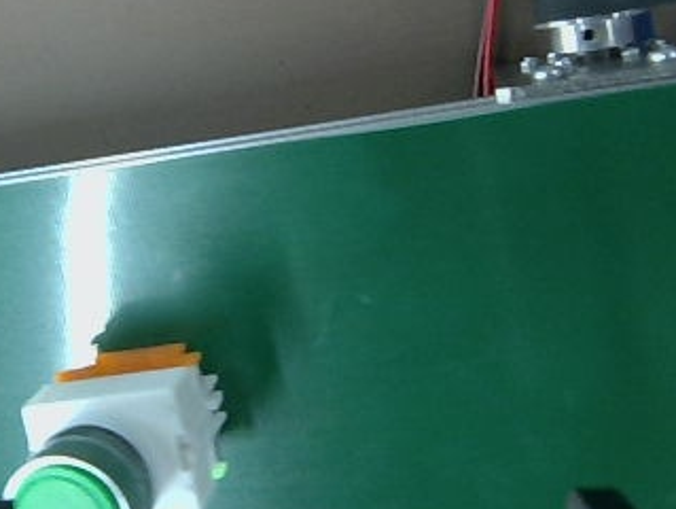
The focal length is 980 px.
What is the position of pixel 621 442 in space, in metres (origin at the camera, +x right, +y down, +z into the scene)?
(0.064, 0.042, 0.238)

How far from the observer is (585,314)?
232 millimetres

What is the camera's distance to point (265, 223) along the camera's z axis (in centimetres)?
23.6

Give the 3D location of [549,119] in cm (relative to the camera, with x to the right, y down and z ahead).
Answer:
(4.6, -3.0, 22.2)

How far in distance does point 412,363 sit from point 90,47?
5.68 inches

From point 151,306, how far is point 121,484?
0.157 ft

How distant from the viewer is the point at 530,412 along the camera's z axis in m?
0.239

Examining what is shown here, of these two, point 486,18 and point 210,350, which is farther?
point 486,18

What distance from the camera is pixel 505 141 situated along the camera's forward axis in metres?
0.224

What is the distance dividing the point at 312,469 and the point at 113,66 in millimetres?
138

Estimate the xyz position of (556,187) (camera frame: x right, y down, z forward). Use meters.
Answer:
(0.048, -0.015, 0.225)

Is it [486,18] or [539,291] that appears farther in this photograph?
[486,18]

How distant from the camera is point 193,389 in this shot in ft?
0.777

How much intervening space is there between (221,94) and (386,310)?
99 mm

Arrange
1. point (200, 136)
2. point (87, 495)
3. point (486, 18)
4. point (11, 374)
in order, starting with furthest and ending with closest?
point (200, 136)
point (486, 18)
point (11, 374)
point (87, 495)

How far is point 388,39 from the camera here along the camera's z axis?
288 millimetres

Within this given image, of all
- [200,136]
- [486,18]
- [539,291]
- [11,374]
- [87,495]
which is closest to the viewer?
[87,495]

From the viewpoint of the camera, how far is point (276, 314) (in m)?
0.242

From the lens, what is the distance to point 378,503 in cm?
24.9

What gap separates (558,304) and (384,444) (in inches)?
2.11

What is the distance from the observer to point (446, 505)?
24.7 cm

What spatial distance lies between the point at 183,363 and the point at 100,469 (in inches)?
1.46

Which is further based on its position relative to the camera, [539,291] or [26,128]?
[26,128]
